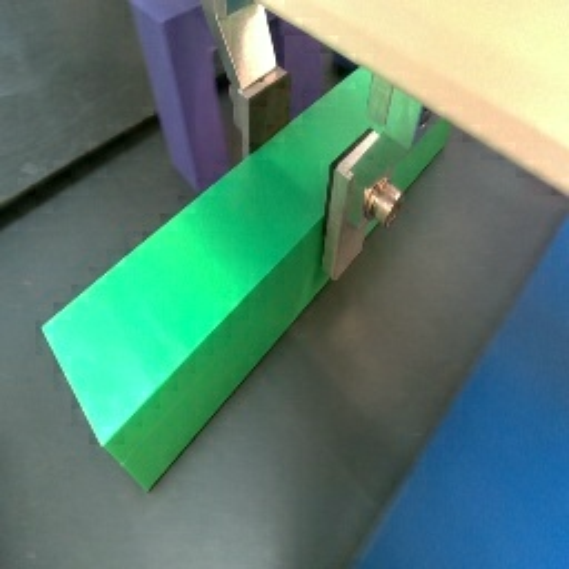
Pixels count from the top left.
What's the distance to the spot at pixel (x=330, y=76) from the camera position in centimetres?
24.4 cm.
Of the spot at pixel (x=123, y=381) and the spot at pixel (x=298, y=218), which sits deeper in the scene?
The spot at pixel (x=298, y=218).
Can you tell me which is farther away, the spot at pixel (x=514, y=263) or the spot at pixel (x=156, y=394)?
The spot at pixel (x=514, y=263).
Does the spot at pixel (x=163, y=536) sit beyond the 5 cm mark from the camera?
Yes.
